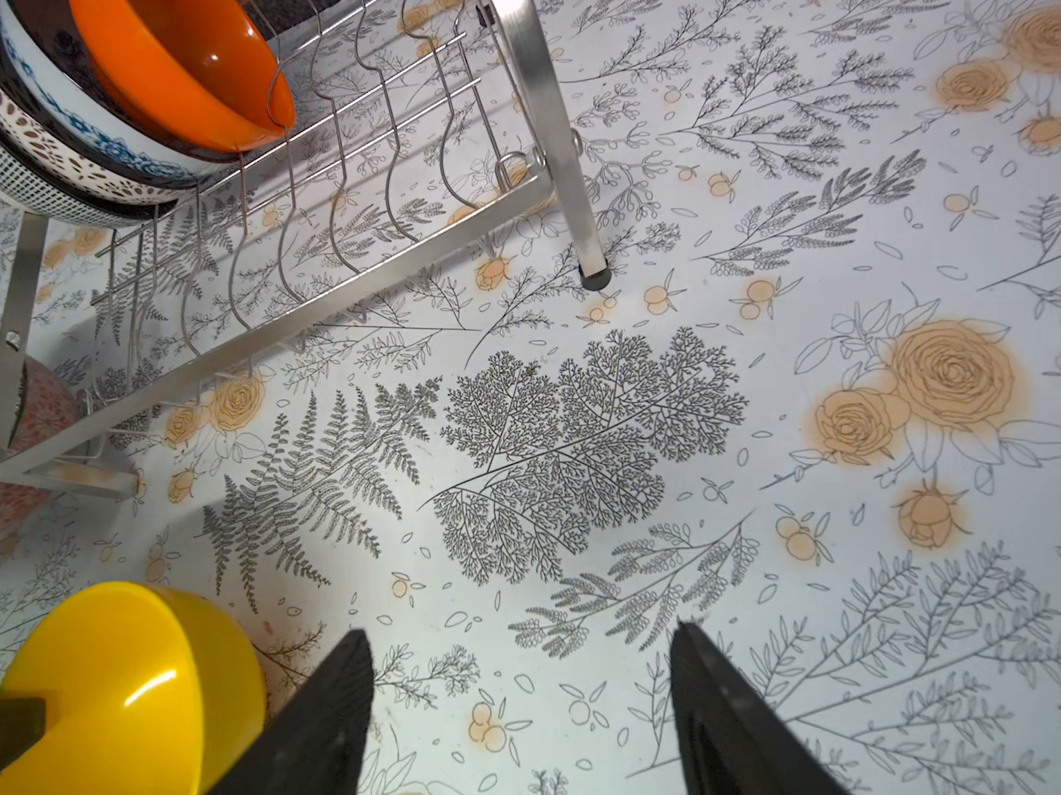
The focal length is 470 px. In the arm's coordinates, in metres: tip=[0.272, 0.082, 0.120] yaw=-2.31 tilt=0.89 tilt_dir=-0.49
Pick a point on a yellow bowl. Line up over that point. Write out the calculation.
Yellow bowl: pixel (143, 667)
Where the gripper would land: (597, 624)
Gap right in the picture ≈ -0.203 m
Gap up in the picture ≈ -0.020 m
Picture right, in the arm's axes = (cos(yaw), sin(yaw)) = (cos(-2.31), sin(-2.31)) = (-0.674, -0.739)
Picture up, in the arm's axes = (-sin(yaw), cos(yaw)) = (0.739, -0.674)
Move = gap right × picture right + gap up × picture up = -0.203 × (-0.674, -0.739) + (-0.020) × (0.739, -0.674) = (0.122, 0.163) m
Goal = tip + move = (0.272, 0.082) + (0.122, 0.163) = (0.394, 0.245) m
Length of the move = √(0.122² + 0.163²) = 0.204 m
Lined up to begin with (within 0.02 m)? 0.204 ≥ 0.02, so no
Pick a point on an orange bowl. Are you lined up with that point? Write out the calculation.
Orange bowl: pixel (147, 39)
Where the gripper would land: (597, 624)
Gap right in the picture ≈ -0.178 m
Gap up in the picture ≈ 0.232 m
Picture right, in the arm's axes = (cos(yaw), sin(yaw)) = (cos(-2.31), sin(-2.31)) = (-0.674, -0.739)
Picture up, in the arm's axes = (-sin(yaw), cos(yaw)) = (0.739, -0.674)
Move = gap right × picture right + gap up × picture up = -0.178 × (-0.674, -0.739) + 0.232 × (0.739, -0.674) = (0.291, -0.025) m
Goal = tip + move = (0.272, 0.082) + (0.291, -0.025) = (0.563, 0.057) m
Length of the move = √(0.291² + (-0.025)²) = 0.292 m
Lined up (within 0.02 m)? 0.292 ≥ 0.02, so no
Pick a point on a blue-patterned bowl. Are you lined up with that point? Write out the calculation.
Blue-patterned bowl: pixel (41, 39)
Where the gripper would land: (597, 624)
Gap right in the picture ≈ -0.227 m
Gap up in the picture ≈ 0.233 m
Picture right, in the arm's axes = (cos(yaw), sin(yaw)) = (cos(-2.31), sin(-2.31)) = (-0.674, -0.739)
Picture up, in the arm's axes = (-sin(yaw), cos(yaw)) = (0.739, -0.674)
Move = gap right × picture right + gap up × picture up = -0.227 × (-0.674, -0.739) + 0.233 × (0.739, -0.674) = (0.325, 0.011) m
Goal = tip + move = (0.272, 0.082) + (0.325, 0.011) = (0.597, 0.093) m
Length of the move = √(0.325² + 0.011²) = 0.325 m
Lined up (within 0.02 m)? 0.325 ≥ 0.02, so no
